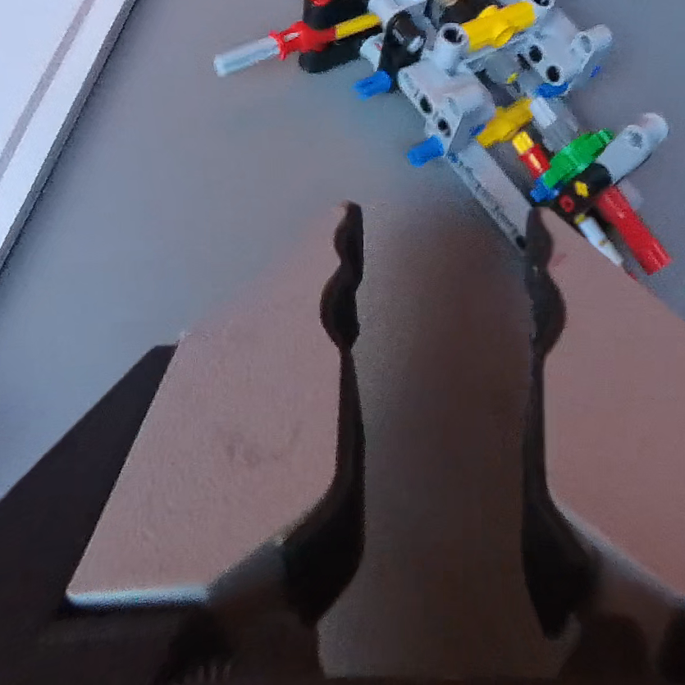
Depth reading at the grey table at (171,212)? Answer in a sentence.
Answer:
The camera is 16.6 centimeters from the grey table at (171,212).
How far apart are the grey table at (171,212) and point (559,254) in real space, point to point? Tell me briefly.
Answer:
9.9 centimeters
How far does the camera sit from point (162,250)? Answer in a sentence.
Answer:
I'd estimate 16.4 centimeters.
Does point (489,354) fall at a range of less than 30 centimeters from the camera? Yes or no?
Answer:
Yes.
